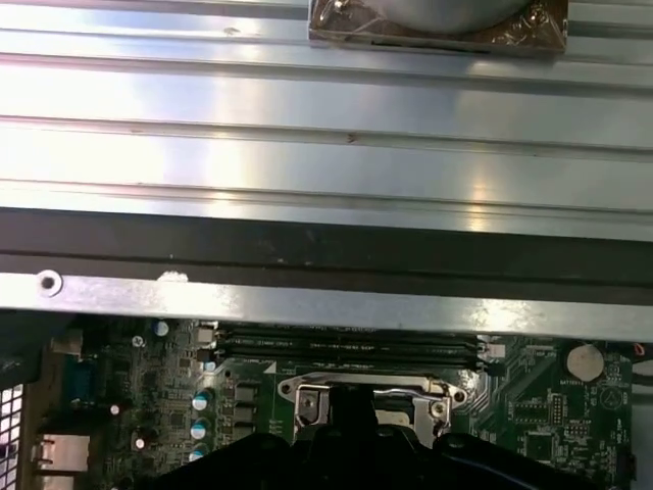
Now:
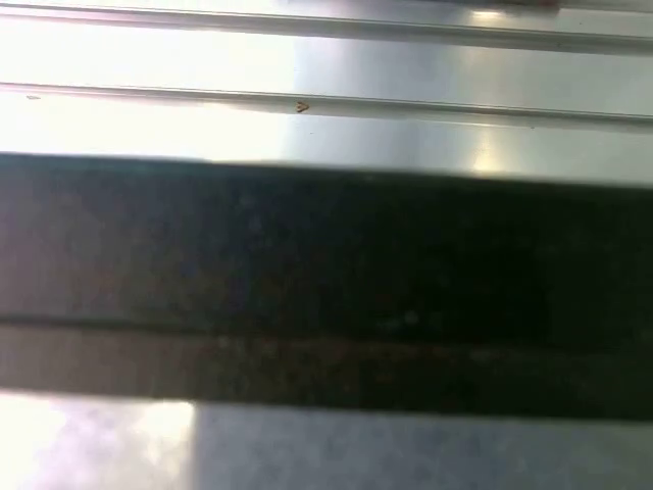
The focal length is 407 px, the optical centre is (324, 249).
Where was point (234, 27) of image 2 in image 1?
[287, 75]
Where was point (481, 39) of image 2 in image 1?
[487, 84]
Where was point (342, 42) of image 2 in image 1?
[373, 87]
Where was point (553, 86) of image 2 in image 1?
[546, 122]
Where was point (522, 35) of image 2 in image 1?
[521, 81]
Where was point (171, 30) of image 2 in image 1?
[237, 78]
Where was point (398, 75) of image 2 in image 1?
[421, 114]
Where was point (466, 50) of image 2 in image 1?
[476, 93]
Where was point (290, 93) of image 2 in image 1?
[334, 129]
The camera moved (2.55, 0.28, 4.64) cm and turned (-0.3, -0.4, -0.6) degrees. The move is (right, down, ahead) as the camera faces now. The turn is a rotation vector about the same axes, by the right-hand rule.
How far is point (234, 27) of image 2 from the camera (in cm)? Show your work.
Same point in image 1: (287, 75)
Lens distortion: small
Without the rotation = (287, 75) rotated by (0.3, 0.4, 0.6) degrees = (292, 72)
Disparity in x = 292 - 234 = 58 px
Pixels from centre = 292 - 324 = -32 px
Depth = (focal length * move right - pixels from centre * move ahead) / disparity = (407 * 2.55 - (-32) * 4.64) / 58 = (1037.85 - (-148.48)) / 58 = 1186.33 / 58 = 20.5 cm
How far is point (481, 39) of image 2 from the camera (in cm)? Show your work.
Same point in image 1: (487, 84)
Lens distortion: small
Without the rotation = (487, 84) rotated by (0.3, 0.4, 0.6) degrees = (492, 83)
Disparity in y = 83 - 39 = 44 px
Pixels from centre = 83 - 249 = -166 px
Depth = (focal length * move down - pixels from centre * move ahead) / disparity = (407 * 0.28 - (-166) * 4.64) / 44 = (113.96 - (-770.24)) / 44 = 884.2 / 44 = 20.1 cm
